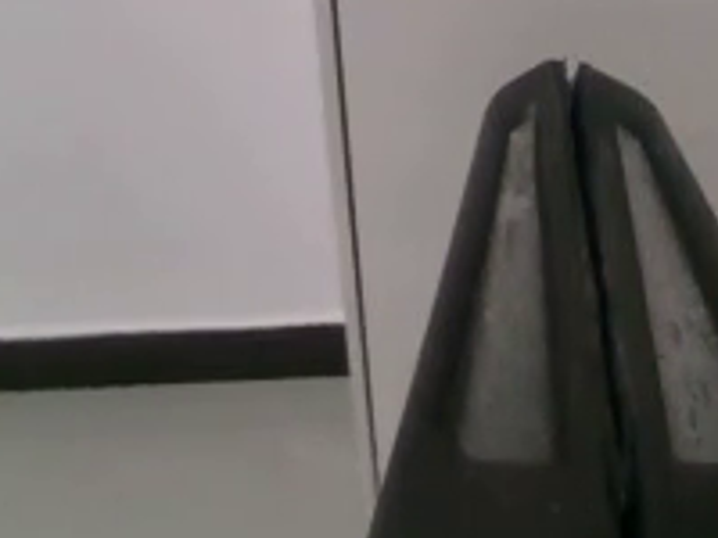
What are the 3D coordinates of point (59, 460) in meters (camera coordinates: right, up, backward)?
(-0.298, -0.191, -1.245)

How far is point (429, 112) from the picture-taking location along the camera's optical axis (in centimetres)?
70.5

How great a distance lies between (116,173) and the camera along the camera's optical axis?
1.116m

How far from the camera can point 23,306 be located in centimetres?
123.4

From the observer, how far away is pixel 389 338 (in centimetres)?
83.6

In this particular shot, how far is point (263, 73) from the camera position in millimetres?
1038

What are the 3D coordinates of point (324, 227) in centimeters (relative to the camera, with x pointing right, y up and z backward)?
(-3.1, 4.1, -115.9)

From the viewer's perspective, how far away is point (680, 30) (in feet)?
2.207

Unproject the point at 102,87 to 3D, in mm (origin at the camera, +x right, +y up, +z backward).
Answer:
(-223, 160, -1048)

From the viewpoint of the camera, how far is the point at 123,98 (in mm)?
1057

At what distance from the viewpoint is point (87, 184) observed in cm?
112.6

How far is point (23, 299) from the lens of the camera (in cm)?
122.6
